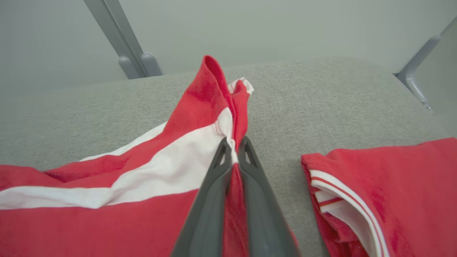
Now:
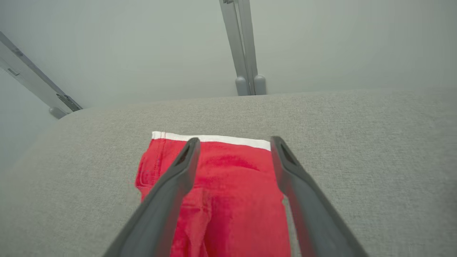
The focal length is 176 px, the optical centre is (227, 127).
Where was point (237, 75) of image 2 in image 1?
[119, 55]
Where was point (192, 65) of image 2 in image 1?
[53, 45]
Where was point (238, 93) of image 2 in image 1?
[128, 77]
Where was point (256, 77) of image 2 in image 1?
[143, 56]
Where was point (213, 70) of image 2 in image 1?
[84, 49]
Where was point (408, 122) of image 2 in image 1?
[259, 101]
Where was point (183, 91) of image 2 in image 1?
[54, 79]
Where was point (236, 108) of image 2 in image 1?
[77, 103]
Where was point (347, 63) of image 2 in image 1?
[235, 37]
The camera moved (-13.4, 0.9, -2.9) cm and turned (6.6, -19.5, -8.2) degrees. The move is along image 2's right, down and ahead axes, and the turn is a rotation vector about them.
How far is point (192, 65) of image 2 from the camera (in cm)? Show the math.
Match in image 1: (53, 45)
Lens distortion: too large to triangulate
Depth by eye ≈ 63.5 cm
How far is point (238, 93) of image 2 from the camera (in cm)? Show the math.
Match in image 1: (128, 77)
Lens distortion: small
Corrected for the turn = (128, 77) rotated by (-6.6, 19.5, 8.2) degrees = (203, 95)
Disparity in x = 203 - 238 = -35 px
Pixels from centre = 203 - 227 = -24 px
Depth = (focal length * move right - pixels from centre * move ahead) / disparity = (176 * (-13.4) - (-24) * (-2.9)) / (-35) = (-2358.4 - 69.6) / (-35) = -2428 / (-35) = 69.4 cm
